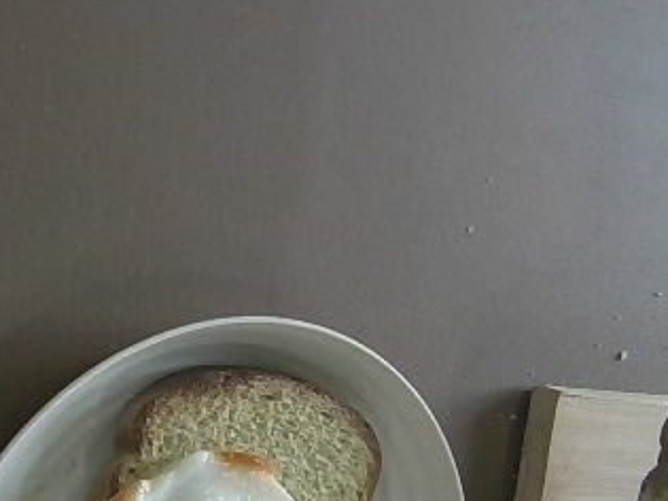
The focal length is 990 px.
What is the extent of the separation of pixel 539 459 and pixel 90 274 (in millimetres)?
208

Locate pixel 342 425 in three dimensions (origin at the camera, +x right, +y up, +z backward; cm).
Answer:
(0.3, -6.2, -35.0)

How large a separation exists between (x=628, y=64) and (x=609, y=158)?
43 mm

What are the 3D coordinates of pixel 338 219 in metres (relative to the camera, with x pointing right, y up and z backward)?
(0.002, 0.011, -0.368)

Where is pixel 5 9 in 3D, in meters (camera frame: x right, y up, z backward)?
(-0.100, 0.073, -0.297)

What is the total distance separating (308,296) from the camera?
36.3 cm

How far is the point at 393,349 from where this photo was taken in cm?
38.6

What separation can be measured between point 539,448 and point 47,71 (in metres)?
0.249

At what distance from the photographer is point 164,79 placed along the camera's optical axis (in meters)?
0.327

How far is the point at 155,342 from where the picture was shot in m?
0.301

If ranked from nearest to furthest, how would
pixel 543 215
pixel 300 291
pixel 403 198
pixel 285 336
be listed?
pixel 285 336, pixel 300 291, pixel 403 198, pixel 543 215

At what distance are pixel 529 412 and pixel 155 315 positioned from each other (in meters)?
0.178

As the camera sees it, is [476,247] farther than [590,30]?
No

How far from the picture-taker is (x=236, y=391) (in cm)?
32.6

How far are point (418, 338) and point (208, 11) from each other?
0.493 ft

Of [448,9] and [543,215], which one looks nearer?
[448,9]

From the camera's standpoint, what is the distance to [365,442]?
1.173 feet

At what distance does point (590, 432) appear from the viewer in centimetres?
42.5

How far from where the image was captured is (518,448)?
426 mm

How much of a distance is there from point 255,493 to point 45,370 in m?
0.078

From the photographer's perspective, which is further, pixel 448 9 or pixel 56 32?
pixel 448 9

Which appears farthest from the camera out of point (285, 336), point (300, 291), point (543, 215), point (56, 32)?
point (543, 215)

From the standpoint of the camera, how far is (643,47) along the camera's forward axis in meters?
0.454
